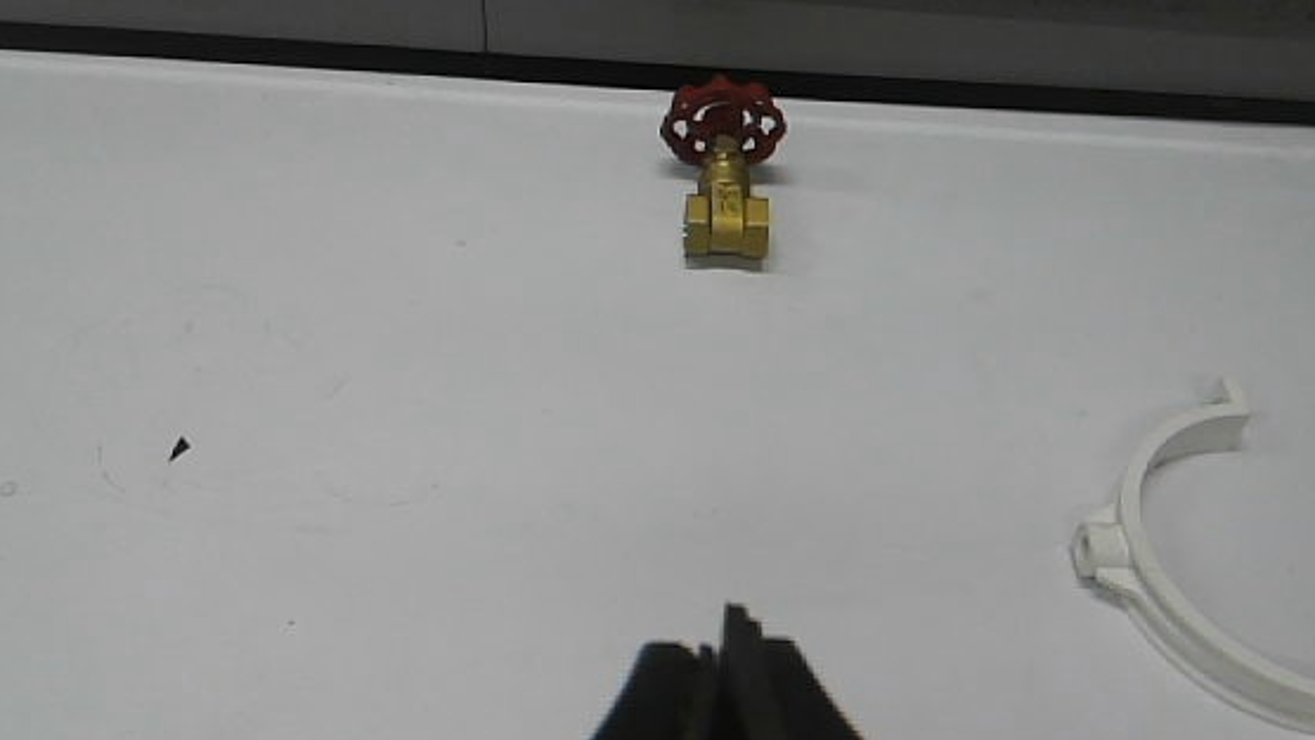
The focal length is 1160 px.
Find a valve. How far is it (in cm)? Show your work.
Pixel: (724, 126)
Edge pixels: (713, 253), (726, 79)
Apparent size = √((726 - 713)² + (253 - 79)²) = 174 px
Actual size ≈ 7.4 cm
Distance = focal length · actual size / apparent size = 1160 · 7.4 / 174 = 49.3 cm
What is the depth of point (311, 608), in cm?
35.7
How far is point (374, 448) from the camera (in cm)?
39.9
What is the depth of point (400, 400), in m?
0.413
